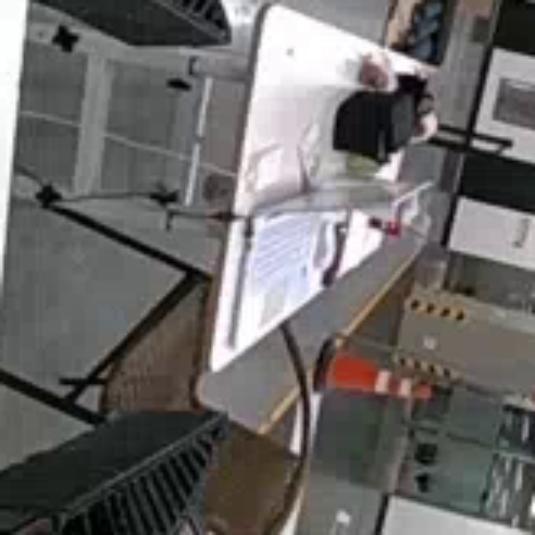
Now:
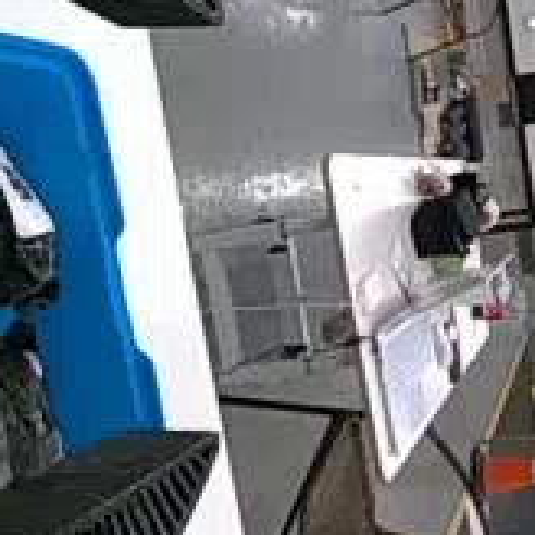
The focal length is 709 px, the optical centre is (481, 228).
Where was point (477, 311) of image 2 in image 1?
[375, 222]
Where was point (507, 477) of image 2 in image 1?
[350, 377]
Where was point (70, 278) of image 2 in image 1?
out of view
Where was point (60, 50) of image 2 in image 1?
out of view
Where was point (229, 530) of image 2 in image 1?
out of view
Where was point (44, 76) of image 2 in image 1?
out of view
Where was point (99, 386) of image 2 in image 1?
out of view
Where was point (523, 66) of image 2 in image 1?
out of view
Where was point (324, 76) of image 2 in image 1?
out of view
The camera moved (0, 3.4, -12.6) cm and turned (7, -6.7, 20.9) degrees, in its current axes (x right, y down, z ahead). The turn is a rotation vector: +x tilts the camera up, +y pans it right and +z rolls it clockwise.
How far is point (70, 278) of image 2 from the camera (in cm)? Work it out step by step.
In image 1: out of view, so can't triangulate
Depth ≈ 45.3 cm
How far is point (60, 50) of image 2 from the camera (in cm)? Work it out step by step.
In image 1: out of view, so can't triangulate
Depth ≈ 42.6 cm
